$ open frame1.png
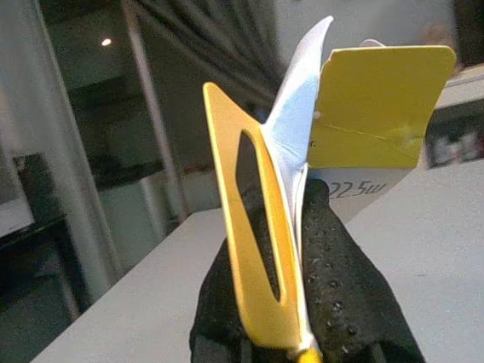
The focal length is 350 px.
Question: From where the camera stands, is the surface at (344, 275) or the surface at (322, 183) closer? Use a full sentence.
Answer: Comparing the surface at (344, 275) and the surface at (322, 183), the smaller distance from the camera belongs to the surface at (344, 275).

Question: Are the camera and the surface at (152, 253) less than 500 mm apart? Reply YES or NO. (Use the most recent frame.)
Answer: NO.

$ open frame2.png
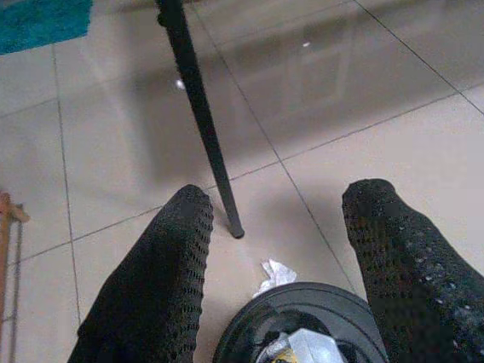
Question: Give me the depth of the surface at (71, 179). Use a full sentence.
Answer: In this image, the depth of the surface at (71, 179) is roughly 947 mm.

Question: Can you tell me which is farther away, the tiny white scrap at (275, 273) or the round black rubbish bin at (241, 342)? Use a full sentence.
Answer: For the tiny white scrap at (275, 273) versus the round black rubbish bin at (241, 342), the deeper object is the tiny white scrap.

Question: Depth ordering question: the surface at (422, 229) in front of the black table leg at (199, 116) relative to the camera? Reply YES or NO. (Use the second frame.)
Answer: YES.

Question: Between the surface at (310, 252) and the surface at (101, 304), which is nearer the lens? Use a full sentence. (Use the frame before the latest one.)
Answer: Weighing the surface at (101, 304) against the surface at (310, 252) for camera distance, the nearer is the surface at (310, 252).

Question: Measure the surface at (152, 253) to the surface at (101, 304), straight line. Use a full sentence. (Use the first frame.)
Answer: The vector from the surface at (152, 253) to the surface at (101, 304) has a length of 182 mm.

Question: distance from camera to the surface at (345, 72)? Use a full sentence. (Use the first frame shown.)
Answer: Seen from the camera, the surface at (345, 72) lies at a depth of 94 mm.

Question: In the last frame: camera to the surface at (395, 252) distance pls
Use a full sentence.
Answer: The camera depth at the surface at (395, 252) is 69 mm.

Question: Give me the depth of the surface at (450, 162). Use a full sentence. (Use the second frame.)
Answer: In camera coordinates, the surface at (450, 162) has a depth of 845 mm.

